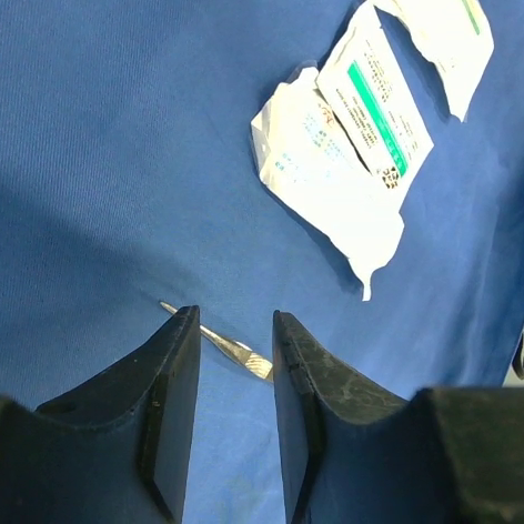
Q: How far left/right must the TCP travel to sit in line with the cloth seen at column 18, row 190? Measure in mm. Digits only. Count right as positive.
A: -56
Q: I'd like the distance from the camera to the cloth seen at column 18, row 190. Measure in mm. Digits only.
A: 124
